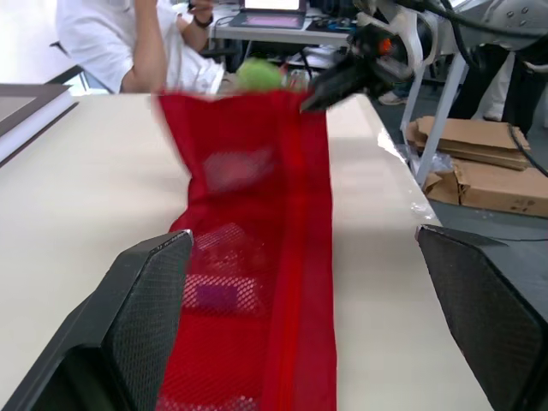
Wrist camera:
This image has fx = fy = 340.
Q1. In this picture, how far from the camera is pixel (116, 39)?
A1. 0.896 m

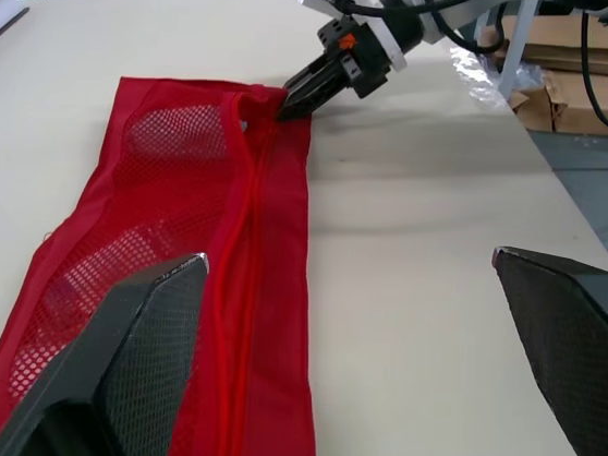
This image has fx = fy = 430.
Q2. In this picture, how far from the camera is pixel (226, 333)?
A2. 0.223 m

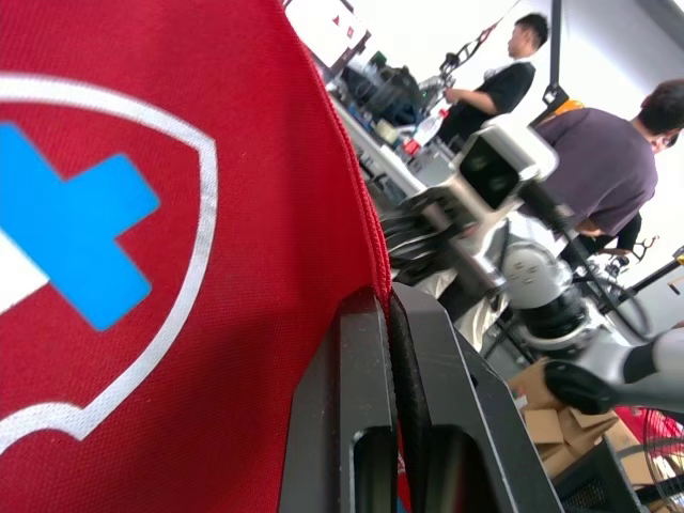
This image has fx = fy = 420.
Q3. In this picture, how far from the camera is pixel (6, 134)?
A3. 0.095 m

